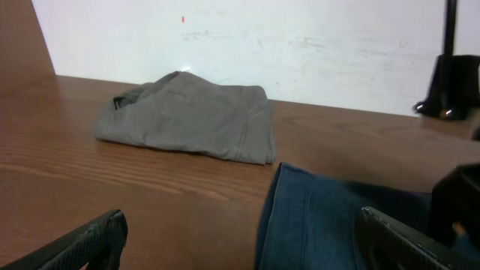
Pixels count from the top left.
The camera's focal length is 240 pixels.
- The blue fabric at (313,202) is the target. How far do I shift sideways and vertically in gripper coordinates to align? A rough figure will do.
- right: 10 cm and down: 15 cm
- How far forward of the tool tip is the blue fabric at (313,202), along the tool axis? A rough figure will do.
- 18 cm
